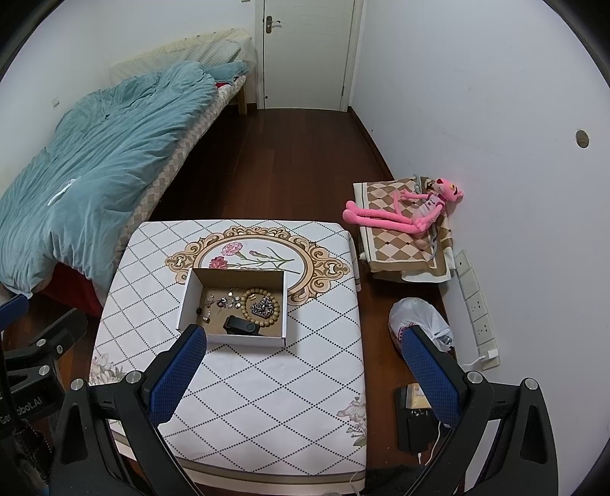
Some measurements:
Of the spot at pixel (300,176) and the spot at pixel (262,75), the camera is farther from the spot at pixel (262,75).
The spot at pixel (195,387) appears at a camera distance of 34.1 cm.
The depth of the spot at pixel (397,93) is 106.6 cm.
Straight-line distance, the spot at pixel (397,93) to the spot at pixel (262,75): 140.0 cm.
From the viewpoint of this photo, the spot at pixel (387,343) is 84.0 cm away.
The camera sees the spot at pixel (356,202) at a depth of 97.2 cm.
